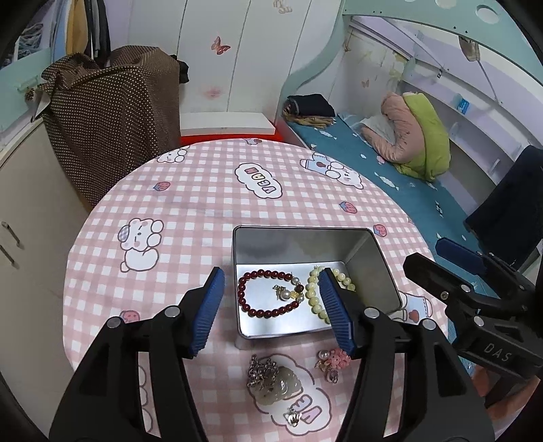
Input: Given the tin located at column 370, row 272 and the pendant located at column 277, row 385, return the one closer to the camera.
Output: I'd say the pendant.
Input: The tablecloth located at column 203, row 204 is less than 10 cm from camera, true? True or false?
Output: False.
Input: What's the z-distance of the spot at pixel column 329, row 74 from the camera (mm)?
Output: 1294 mm, roughly.
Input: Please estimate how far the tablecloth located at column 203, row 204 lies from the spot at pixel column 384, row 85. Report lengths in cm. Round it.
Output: I'd say 202 cm.
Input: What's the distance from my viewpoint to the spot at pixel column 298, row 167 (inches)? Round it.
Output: Depth: 15 in.
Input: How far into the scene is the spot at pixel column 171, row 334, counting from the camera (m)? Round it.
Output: I'd say 0.06 m.
